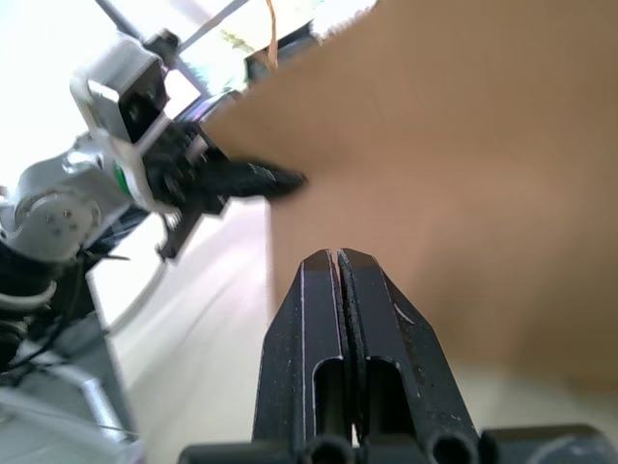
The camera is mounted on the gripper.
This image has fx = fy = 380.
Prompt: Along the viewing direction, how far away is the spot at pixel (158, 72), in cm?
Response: 21.8 cm

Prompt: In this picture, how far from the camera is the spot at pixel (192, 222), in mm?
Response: 275 mm

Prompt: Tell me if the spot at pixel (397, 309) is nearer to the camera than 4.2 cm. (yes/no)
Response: no

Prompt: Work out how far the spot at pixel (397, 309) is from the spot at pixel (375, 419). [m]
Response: 0.019 m

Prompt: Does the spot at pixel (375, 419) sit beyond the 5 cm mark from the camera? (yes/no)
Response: yes

